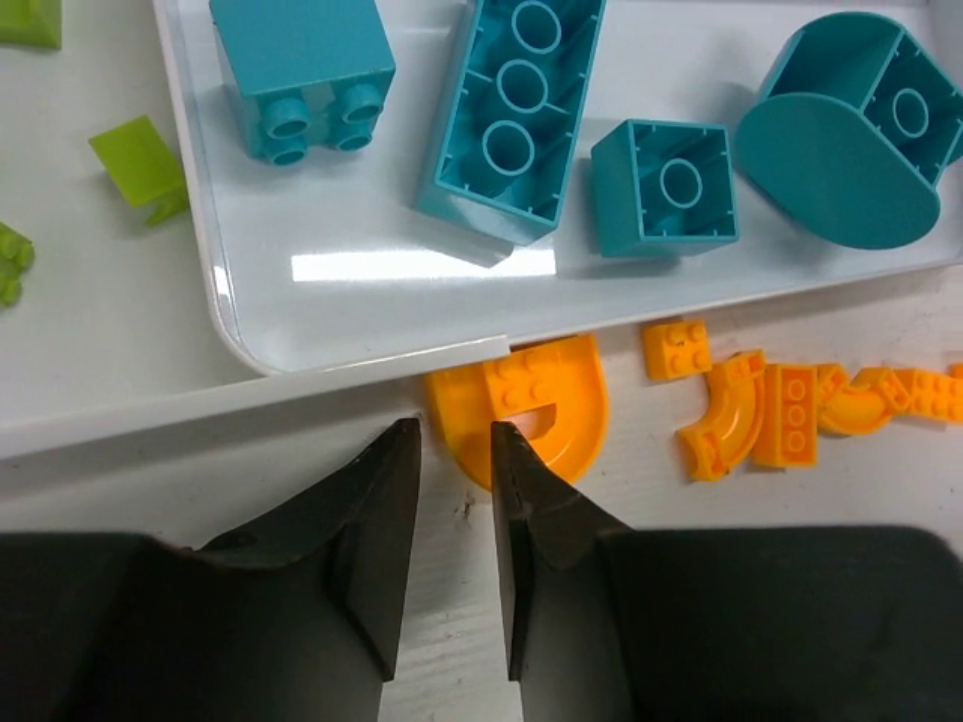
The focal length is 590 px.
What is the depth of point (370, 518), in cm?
8.6
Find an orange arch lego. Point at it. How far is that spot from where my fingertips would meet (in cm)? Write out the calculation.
Where the fingertips would meet: at (461, 433), depth ≈ 14.9 cm
Orange arch lego: at (716, 442), depth ≈ 17.5 cm
Forward = object depth − fingertip depth = 17.5 − 14.9 = 2.6 cm
Right of the fingertips ≈ 7.5 cm
Down from the fingertips ≈ 0.6 cm
Total distance = √(forward² + right² + down²) = √(2.6² + 7.5² + 0.6²) = 8.0 cm
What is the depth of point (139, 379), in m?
0.133
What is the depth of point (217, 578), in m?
0.043
